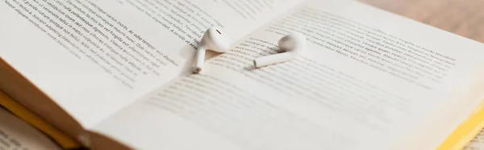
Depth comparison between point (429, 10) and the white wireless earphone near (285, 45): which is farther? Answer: The more distant is point (429, 10).
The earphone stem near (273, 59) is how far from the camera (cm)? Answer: Depth: 57.6 centimetres.
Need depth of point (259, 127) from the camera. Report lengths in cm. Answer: That's 51.9 centimetres.
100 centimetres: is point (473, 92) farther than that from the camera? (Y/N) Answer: N
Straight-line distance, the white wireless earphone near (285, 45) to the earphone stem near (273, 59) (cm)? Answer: Approximately 1.8 centimetres.
